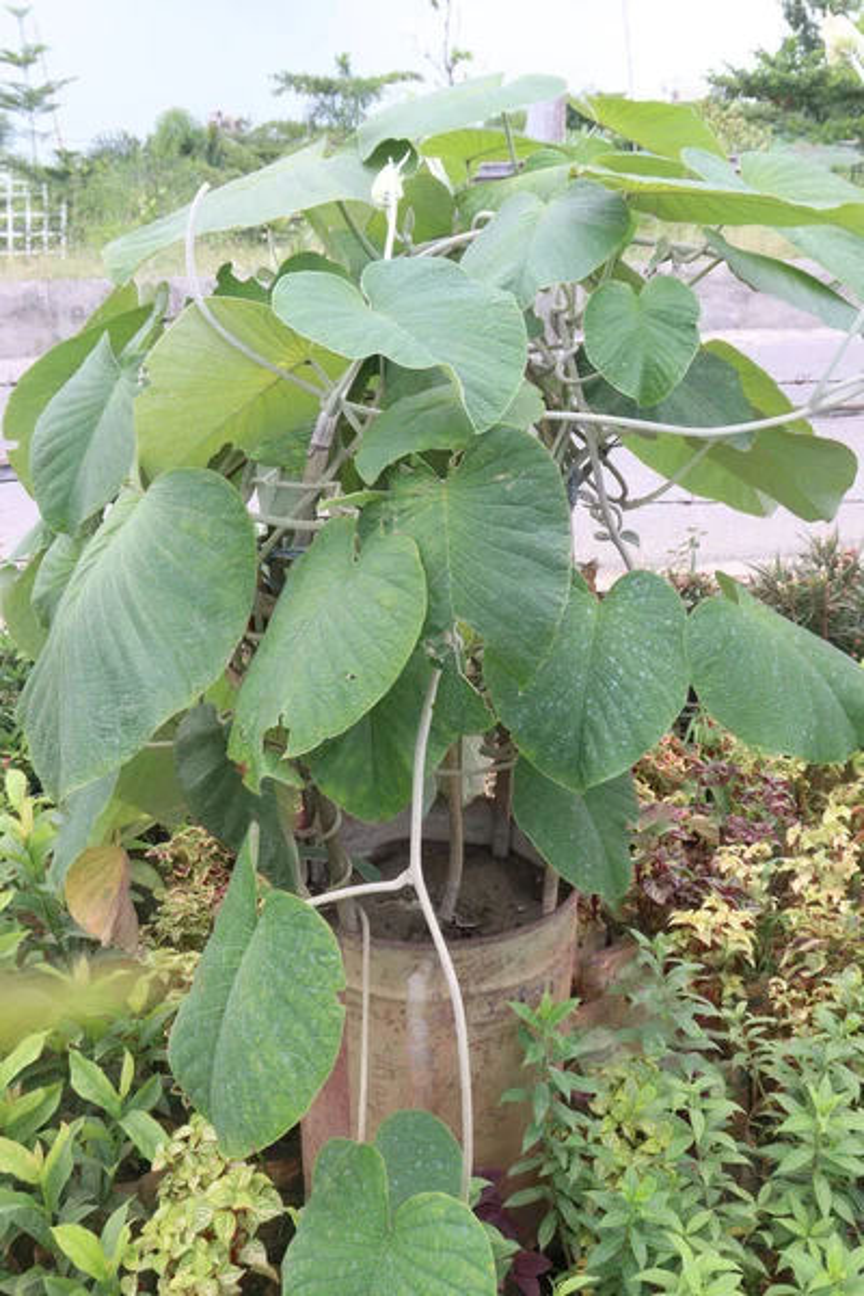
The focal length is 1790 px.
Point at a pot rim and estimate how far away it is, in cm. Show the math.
Pixel: (461, 942)
Opposite edges: (342, 940), (577, 903)
Size in the image = √((577 - 342)² + (940 - 903)²) = 238 px
Actual size ≈ 36.0 cm
Depth = focal length · actual size / size in the image = 1790 · 36.0 / 238 = 270.8 cm
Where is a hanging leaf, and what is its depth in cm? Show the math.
Pixel: (139, 625)
Opposite edges: (48, 785), (225, 482)
Size in the image = √((225 - 48)² + (785 - 482)²) = 351 px
Actual size ≈ 42.5 cm
Depth = focal length · actual size / size in the image = 1790 · 42.5 / 351 = 216.7 cm
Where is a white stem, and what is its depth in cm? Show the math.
Pixel: (435, 925)
Opposite edges: (435, 670), (469, 1197)
Size in the image = √((469 - 435)² + (1197 - 670)²) = 528 px
Actual size ≈ 64.8 cm
Depth = focal length · actual size / size in the image = 1790 · 64.8 / 528 = 219.7 cm
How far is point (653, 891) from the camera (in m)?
3.454
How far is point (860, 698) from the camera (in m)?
2.466
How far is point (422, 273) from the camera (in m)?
2.199
